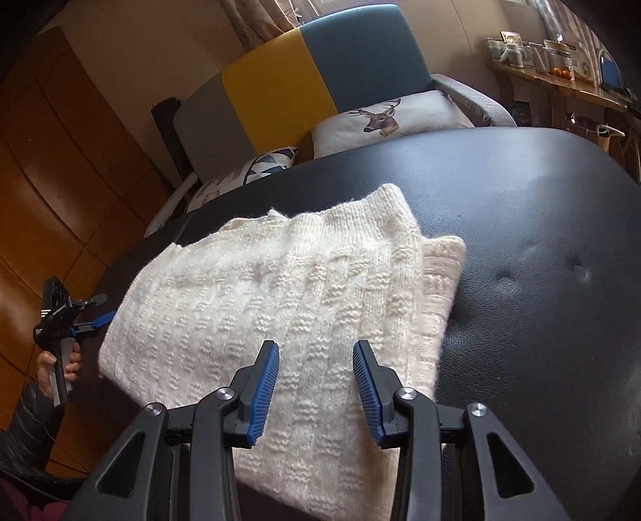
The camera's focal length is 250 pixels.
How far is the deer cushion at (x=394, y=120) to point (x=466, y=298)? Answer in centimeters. Roughly 60.5 centimetres.
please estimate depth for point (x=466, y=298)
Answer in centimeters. Roughly 16.6 centimetres.
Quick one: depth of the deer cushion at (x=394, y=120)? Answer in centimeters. Roughly 55.6 centimetres.
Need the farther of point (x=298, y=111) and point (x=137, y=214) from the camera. Point (x=137, y=214).
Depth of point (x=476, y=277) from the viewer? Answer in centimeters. Roughly 17.1 centimetres.
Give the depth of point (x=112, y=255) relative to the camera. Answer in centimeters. Roughly 103.5 centimetres.
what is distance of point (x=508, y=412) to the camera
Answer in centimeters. Roughly 10.4 centimetres.
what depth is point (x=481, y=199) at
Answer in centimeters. Roughly 21.1 centimetres.
